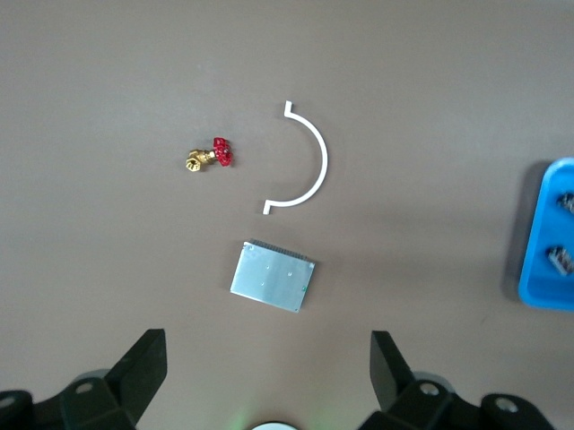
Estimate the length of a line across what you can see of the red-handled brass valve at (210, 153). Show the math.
Real size ≈ 7.5 cm
Opposite edges: (188, 157), (230, 150)
Size in pixels = √((230 - 188)² + (157 - 150)²) = 43 px
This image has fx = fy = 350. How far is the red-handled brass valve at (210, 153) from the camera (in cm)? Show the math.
Distance from the camera = focal length × real size / size in pixels = 350 × 7.5 / 43 = 61.0 cm
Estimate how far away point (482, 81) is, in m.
0.585
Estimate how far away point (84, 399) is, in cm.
10.0
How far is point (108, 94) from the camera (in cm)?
61.3
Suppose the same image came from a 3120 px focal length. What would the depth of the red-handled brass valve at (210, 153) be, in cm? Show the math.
Distance from the camera = focal length × real size / size in pixels = 3120 × 7.5 / 43 = 544.2 cm
